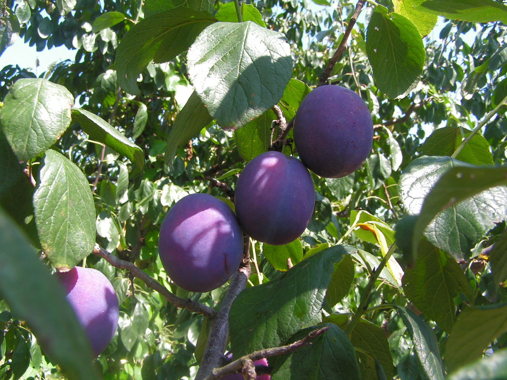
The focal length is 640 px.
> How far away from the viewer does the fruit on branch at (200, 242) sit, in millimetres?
311 mm.
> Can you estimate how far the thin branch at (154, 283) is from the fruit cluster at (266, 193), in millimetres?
70 mm.
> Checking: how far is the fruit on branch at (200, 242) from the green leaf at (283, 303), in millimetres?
49 mm.
